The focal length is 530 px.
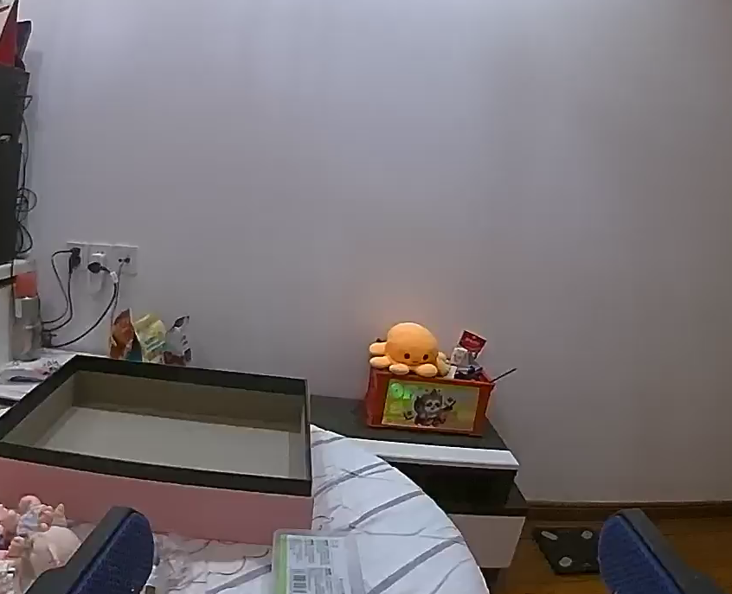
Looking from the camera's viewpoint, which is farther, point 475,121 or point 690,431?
point 690,431

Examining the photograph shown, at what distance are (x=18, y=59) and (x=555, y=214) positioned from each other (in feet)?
5.58

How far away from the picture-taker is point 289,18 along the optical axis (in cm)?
141.1

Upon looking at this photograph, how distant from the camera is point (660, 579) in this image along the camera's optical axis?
73mm

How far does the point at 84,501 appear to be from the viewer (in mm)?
347

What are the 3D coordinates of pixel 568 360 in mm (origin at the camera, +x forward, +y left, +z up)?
(1650, -663, -195)

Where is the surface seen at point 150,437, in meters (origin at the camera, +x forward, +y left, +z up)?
(0.508, 0.224, -0.140)

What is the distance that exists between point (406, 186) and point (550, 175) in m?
0.45

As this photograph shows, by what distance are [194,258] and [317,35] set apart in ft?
2.45

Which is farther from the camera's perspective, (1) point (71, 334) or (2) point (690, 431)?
(2) point (690, 431)

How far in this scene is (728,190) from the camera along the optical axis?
1589 millimetres

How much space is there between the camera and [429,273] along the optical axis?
1.57 m

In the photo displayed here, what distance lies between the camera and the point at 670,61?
1.51m

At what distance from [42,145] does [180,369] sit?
1.28m

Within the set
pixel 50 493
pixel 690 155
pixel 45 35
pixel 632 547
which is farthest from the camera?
pixel 690 155

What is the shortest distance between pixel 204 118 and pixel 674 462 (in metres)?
2.04

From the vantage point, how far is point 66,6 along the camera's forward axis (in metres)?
1.33

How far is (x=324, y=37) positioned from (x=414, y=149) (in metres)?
0.43

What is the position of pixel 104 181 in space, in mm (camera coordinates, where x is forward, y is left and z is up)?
(1444, 779, 366)

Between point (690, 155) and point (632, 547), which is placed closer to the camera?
point (632, 547)

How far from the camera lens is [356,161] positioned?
4.924ft

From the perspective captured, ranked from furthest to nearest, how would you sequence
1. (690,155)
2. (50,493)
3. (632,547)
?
(690,155) > (50,493) > (632,547)

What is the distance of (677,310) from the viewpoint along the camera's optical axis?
1.65 meters
